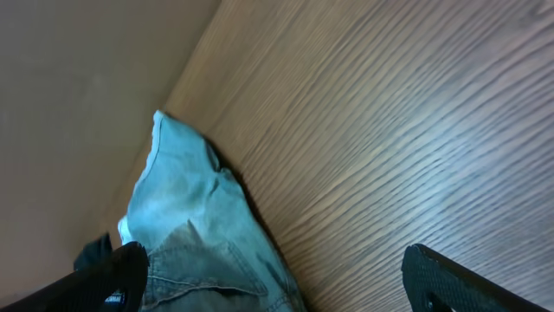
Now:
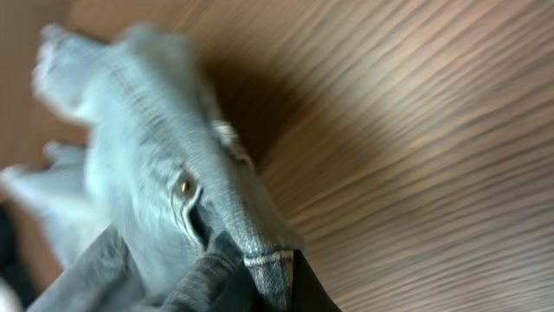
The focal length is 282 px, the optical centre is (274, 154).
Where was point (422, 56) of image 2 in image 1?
[373, 95]
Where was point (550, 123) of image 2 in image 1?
[452, 127]
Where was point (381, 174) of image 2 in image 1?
[357, 176]
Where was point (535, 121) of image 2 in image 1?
[443, 127]
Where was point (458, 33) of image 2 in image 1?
[391, 79]
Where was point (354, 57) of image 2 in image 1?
[335, 101]
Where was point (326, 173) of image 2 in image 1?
[322, 180]
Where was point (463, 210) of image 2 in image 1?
[411, 194]
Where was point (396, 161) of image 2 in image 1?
[365, 165]
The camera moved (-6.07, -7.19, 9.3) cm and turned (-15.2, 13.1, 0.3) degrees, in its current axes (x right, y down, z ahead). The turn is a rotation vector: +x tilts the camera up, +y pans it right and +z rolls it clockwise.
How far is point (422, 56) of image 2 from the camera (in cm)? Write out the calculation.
Same point in image 1: (373, 95)
Lens distortion: small
Corrected for the turn = (373, 95) rotated by (15.2, -13.1, -0.3) degrees = (310, 15)
Shift in x = 310 − 422 = -112 px
Pixels from centre = 310 − 274 = 36 px
Depth = (focal length × move right − pixels from centre × move ahead) / shift = (282 × (-6.07) − 36 × 9.3) / (-112) = (-1711.74 − 334.8) / (-112) = -2046.54 / (-112) = 18.3 cm
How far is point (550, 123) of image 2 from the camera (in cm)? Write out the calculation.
Same point in image 1: (452, 127)
Lens distortion: small
Corrected for the turn = (452, 127) rotated by (15.2, -13.1, -0.3) degrees = (379, 54)
Shift in x = 379 − 550 = -171 px
Pixels from centre = 379 − 274 = 105 px
Depth = (focal length × move right − pixels from centre × move ahead) / shift = (282 × (-6.07) − 105 × 9.3) / (-171) = (-1711.74 − 976.5) / (-171) = -2688.24 / (-171) = 15.7 cm
